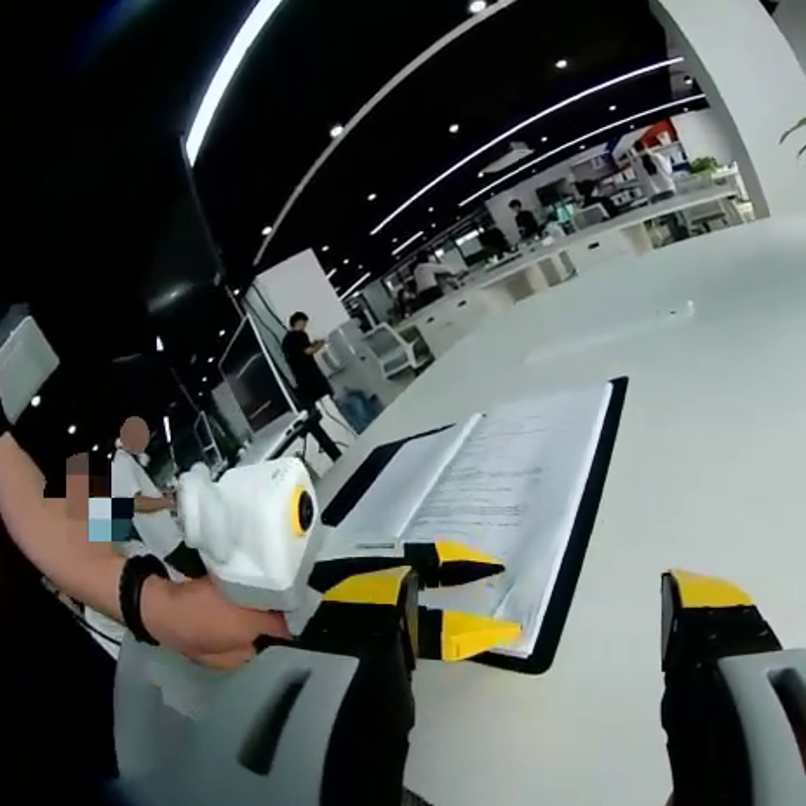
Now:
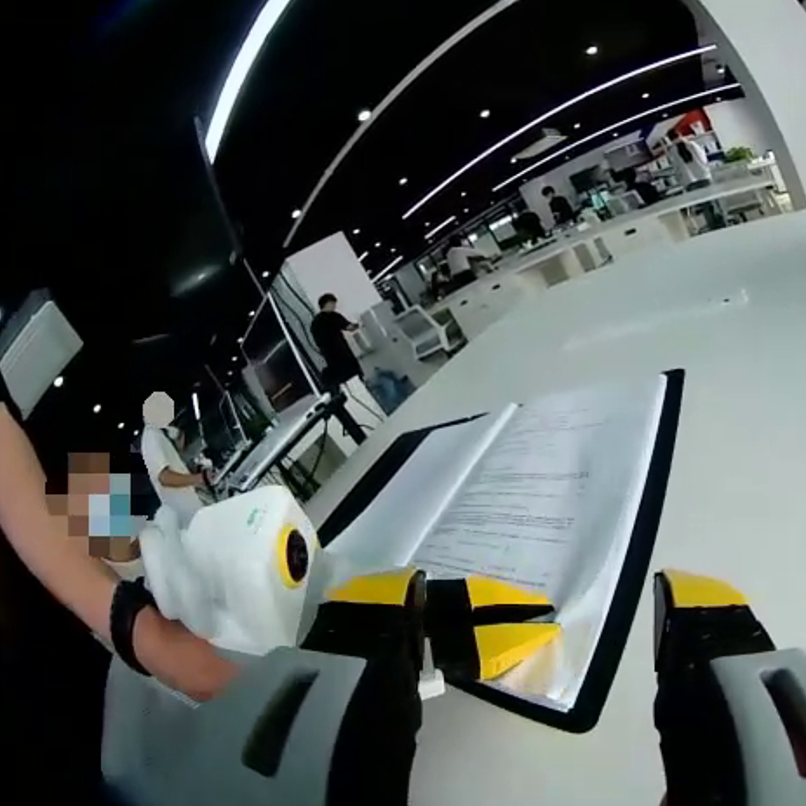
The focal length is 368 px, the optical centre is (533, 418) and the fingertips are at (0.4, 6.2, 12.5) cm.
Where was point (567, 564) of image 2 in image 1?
[522, 542]
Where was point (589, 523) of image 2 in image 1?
[540, 511]
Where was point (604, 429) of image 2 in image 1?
[556, 432]
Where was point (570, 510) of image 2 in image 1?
[525, 500]
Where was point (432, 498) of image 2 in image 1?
[407, 500]
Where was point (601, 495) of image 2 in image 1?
[551, 488]
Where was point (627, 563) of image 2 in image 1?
[571, 541]
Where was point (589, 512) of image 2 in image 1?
[541, 502]
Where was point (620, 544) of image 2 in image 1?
[566, 526]
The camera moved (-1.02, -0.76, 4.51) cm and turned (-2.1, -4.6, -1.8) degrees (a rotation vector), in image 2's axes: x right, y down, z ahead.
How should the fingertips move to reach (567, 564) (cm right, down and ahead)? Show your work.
In image 1: (522, 542)
Lens distortion: small
Without the rotation = (522, 542) rotated by (2.1, 4.6, 1.8) degrees = (548, 527)
Parallax in y = 527 − 564 = -37 px
Pixels from centre = 527 − 418 = 109 px
Depth = (focal length × move down − pixels from centre × move ahead) ÷ parallax = (368 × (-0.76) − 109 × 4.51) ÷ (-37) = (-279.68 − 491.59) ÷ (-37) = -771.27 ÷ (-37) = 20.8 cm
Right of the camera ≈ 2.0 cm
Down from the camera ≈ 8.8 cm
From the fingertips = (right, down, depth) − fingertips = (2.0, 8.8, 20.8) − (0.4, 6.2, 12.5) = (1.6, 2.6, 8.3) cm
If I closed now, would that point be between the fingertips? no
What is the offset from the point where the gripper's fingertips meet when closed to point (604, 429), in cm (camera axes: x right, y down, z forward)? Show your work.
In image 1: (556, 432)
Lens distortion: too large to triangulate
Depth by eye ≈ 31.5 cm
Right of the camera = (x − centre x) × depth ÷ focal length = (604 − 533) × 31.5 ÷ 368 = 6.1 cm
Down from the camera = (y − centre y) × depth ÷ focal length = (429 − 418) × 31.5 ÷ 368 = 0.9 cm
From the fingertips = (right, down, depth) − fingertips = (6.1, 0.9, 31.5) − (0.4, 6.2, 12.5) = (5.7, -5.3, 19.0) cm
If I closed now, would that point be between the fingertips? no
